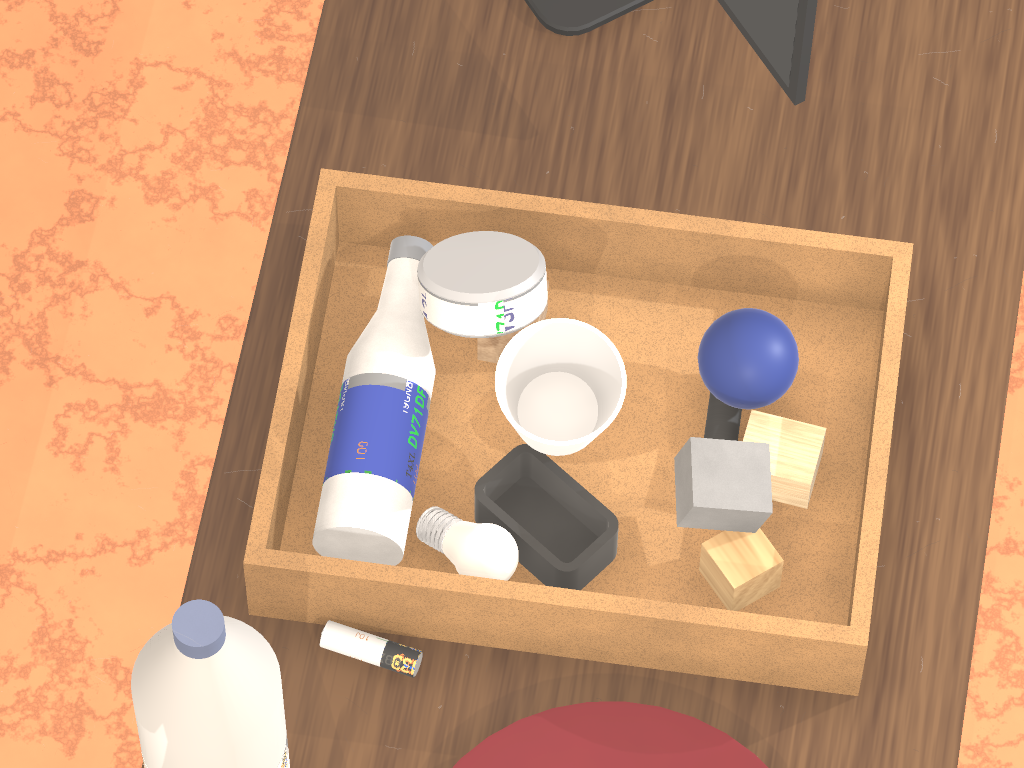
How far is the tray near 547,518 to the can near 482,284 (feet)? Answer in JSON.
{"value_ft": 0.5}
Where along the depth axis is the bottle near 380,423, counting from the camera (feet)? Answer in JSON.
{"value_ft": 8.9}
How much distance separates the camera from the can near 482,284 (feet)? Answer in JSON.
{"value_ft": 8.9}
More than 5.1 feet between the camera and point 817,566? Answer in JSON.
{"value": true}
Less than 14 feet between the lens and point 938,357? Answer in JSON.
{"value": true}
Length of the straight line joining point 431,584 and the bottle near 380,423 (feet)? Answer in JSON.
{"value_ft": 0.4}
